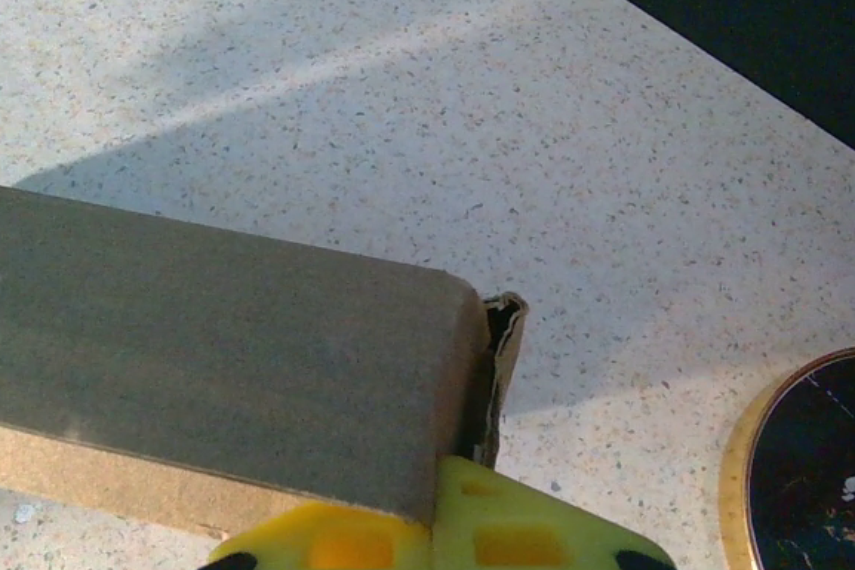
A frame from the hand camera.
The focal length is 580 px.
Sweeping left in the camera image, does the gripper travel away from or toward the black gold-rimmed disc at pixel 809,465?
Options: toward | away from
away from
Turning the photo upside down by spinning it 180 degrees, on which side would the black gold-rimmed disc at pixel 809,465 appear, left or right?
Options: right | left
left
